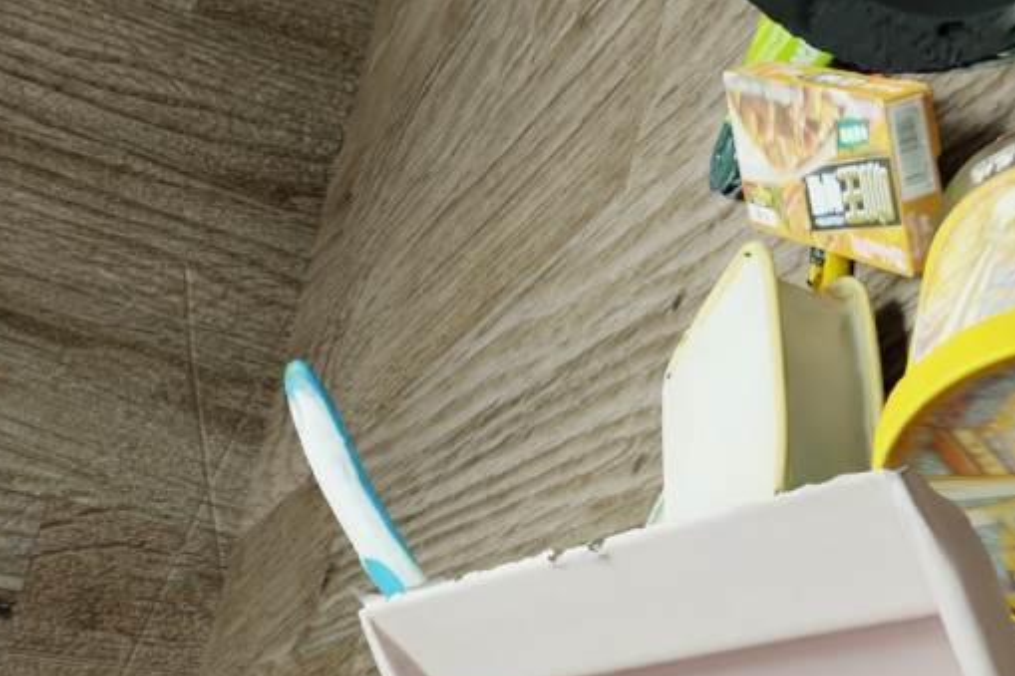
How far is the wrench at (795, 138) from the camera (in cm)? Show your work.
Edge pixels: (721, 132), (868, 132)
Actual size across the view ≈ 7.4 cm
Size in the image = 868 - 721 = 147 px
Focal length ≈ 1830 px
Depth = focal length * actual size / size in the image = 1830 * 7.4 / 147 = 92.1 cm
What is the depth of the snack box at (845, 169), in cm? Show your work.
Edge pixels: (732, 148), (939, 148)
Actual size across the view ≈ 9.0 cm
Size in the image = 939 - 732 = 207 px
Depth = focal length * actual size / size in the image = 1830 * 9.0 / 207 = 79.6 cm
